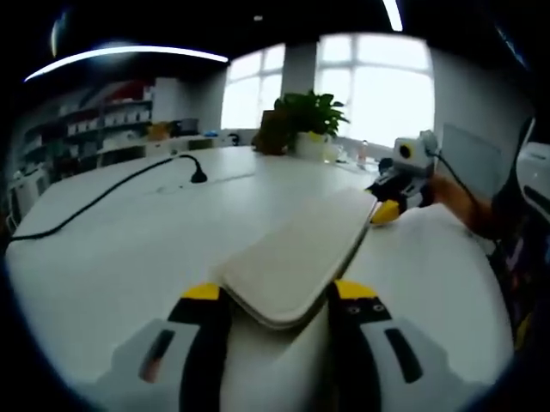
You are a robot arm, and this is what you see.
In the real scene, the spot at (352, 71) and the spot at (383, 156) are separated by 1.33 m, point to point.
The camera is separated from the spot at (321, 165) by 0.73 m.
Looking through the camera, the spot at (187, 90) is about 3.80 m away.
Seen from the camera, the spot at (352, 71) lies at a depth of 1.92 m.
